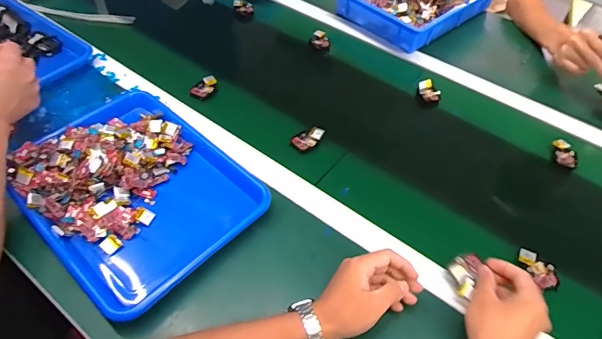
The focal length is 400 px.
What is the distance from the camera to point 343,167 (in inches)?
24.97

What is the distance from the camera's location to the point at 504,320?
41.3 centimetres

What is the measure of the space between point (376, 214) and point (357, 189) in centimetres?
4.9

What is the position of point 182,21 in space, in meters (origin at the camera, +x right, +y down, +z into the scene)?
(-0.401, -0.501, 1.370)

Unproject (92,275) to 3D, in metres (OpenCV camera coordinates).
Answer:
(-0.250, 0.128, 0.487)

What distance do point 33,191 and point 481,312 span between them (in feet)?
1.881

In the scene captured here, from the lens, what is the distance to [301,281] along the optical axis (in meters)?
0.535

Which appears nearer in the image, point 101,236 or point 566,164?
point 101,236

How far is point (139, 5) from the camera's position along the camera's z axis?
1.352m

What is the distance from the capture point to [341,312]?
0.426 metres

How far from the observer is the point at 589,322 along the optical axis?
0.499 metres

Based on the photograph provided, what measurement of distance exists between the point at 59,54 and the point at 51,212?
1.241ft

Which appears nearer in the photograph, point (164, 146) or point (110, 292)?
point (110, 292)

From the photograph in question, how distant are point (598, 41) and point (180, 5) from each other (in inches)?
44.70

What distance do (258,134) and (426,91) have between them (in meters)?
0.324

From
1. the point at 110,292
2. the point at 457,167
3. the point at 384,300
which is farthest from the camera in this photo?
the point at 457,167

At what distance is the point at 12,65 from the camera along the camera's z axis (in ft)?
1.733

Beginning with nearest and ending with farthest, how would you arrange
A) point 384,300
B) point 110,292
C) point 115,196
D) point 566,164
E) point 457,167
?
point 384,300 → point 110,292 → point 115,196 → point 566,164 → point 457,167

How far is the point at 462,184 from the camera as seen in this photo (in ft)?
2.504

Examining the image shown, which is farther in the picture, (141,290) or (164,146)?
(164,146)

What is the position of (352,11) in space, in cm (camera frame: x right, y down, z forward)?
(11.2, -34.7, 88.8)

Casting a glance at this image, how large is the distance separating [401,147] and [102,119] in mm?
533

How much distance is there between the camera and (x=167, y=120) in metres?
0.642
